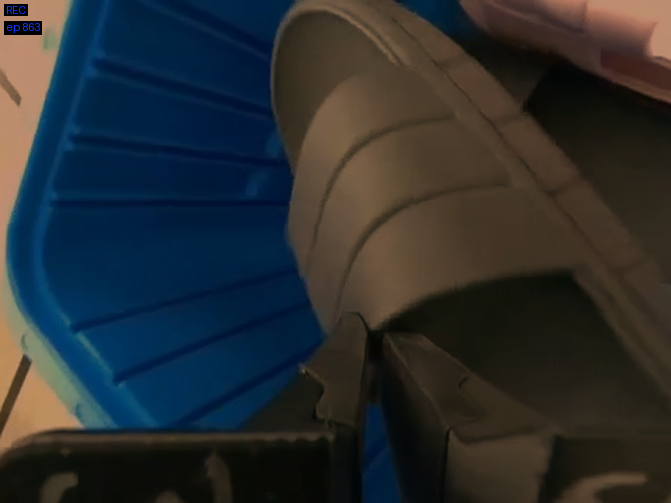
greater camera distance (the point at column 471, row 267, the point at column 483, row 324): the point at column 483, row 324
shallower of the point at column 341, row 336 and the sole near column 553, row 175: the point at column 341, row 336
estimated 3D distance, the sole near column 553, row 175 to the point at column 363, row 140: 2.0 in
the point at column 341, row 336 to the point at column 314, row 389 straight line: 0.9 in
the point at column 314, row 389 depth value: 2.7 in
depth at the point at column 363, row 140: 4.7 in
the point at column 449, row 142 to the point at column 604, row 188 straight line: 6.2 in
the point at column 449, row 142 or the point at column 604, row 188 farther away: the point at column 604, row 188
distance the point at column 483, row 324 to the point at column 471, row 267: 1.5 in
